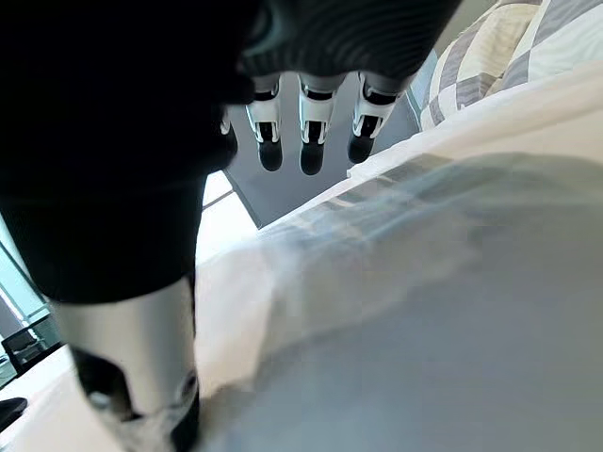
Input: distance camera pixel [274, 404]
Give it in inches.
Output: It's about 3 inches away.
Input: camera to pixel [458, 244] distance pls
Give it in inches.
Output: It's 4 inches away.
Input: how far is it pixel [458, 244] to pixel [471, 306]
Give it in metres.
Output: 0.04 metres
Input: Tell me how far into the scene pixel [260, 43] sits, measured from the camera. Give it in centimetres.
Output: Maybe 6 centimetres.
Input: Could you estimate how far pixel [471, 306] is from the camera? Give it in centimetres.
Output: About 8 centimetres from the camera.
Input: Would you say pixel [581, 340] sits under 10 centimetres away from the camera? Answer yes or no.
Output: yes
